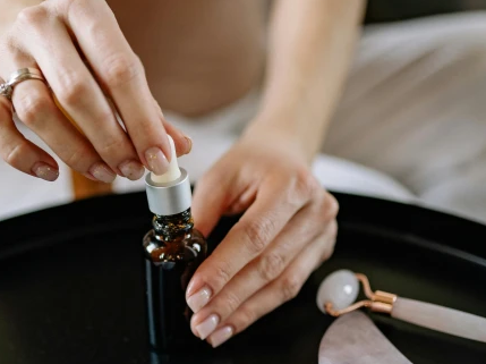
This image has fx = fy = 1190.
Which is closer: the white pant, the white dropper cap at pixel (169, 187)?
white dropper cap

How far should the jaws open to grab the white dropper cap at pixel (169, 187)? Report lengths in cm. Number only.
1.9

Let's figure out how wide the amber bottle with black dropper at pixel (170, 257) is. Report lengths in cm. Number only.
2.7

